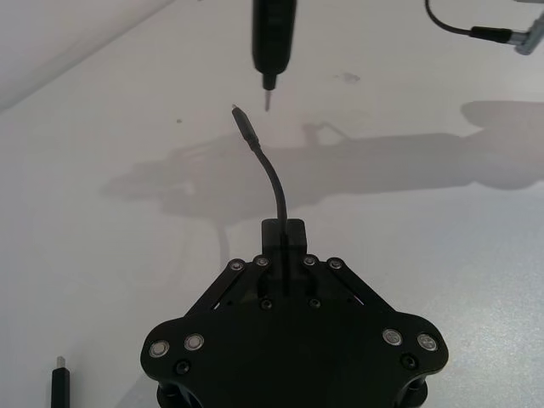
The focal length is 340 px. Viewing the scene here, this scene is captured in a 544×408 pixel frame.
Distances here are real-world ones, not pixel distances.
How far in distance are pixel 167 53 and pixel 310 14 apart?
210mm

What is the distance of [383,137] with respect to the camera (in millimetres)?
310

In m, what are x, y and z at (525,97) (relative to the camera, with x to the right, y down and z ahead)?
(0.261, -0.111, 0.339)

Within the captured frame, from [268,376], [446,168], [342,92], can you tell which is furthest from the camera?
[342,92]

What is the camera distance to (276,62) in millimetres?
178

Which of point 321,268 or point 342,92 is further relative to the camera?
point 342,92

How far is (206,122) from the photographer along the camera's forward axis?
33.7cm

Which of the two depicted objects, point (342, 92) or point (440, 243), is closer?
point (440, 243)

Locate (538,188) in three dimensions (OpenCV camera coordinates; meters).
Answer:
(0.217, -0.014, 0.269)

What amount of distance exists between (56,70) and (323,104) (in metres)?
0.35

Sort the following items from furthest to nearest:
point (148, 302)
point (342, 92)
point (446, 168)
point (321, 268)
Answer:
1. point (342, 92)
2. point (446, 168)
3. point (148, 302)
4. point (321, 268)

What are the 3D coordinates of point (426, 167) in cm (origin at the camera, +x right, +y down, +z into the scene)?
(13.4, -3.3, 28.7)

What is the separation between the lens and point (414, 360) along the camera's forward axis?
0.10 meters

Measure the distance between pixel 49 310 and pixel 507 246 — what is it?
0.33m

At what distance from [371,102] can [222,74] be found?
17.3cm

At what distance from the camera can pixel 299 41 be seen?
1.398ft

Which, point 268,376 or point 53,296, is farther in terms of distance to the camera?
point 53,296

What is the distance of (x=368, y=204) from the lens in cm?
26.6

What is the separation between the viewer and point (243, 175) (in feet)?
0.96

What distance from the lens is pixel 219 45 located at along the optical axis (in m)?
0.43

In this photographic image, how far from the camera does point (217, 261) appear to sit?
0.801 feet

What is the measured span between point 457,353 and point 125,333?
210 mm

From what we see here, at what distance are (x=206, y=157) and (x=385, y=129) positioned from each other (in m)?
0.17
